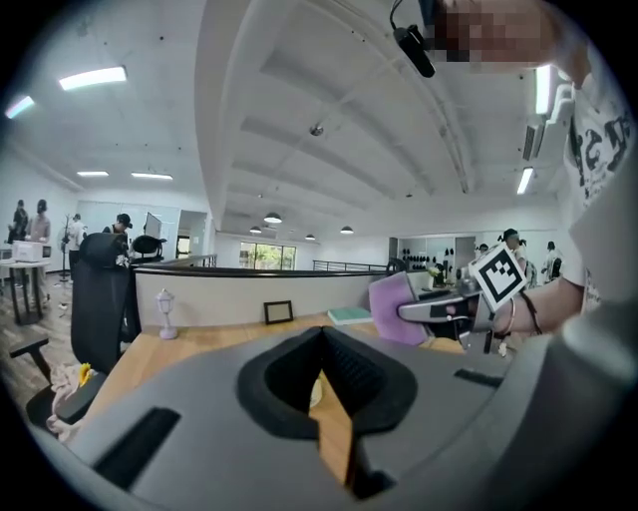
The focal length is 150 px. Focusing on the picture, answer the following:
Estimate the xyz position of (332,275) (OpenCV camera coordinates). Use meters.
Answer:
(0.089, 0.151, 0.998)

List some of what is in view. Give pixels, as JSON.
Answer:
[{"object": "cloth", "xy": [66, 393]}]

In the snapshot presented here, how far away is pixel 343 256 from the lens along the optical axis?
6330 mm

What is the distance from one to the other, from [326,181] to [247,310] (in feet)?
14.454

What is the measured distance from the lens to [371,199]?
515.7 cm

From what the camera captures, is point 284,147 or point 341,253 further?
point 341,253

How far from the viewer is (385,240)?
5825 millimetres

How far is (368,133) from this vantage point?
2269mm

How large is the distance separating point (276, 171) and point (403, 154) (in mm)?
3257

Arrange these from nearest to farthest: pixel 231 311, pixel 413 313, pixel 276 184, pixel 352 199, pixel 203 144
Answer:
pixel 413 313 → pixel 231 311 → pixel 203 144 → pixel 276 184 → pixel 352 199

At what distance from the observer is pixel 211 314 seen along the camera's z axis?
1.891 ft

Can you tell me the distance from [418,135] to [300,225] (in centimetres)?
553.2

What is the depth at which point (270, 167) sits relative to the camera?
362.1 cm

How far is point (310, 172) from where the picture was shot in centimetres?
388.0

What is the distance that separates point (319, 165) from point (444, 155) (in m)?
3.045

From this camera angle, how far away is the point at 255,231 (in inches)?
238.01

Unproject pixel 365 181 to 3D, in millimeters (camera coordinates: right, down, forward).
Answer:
(1332, -2097, 4001)

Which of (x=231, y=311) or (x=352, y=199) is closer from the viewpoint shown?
(x=231, y=311)
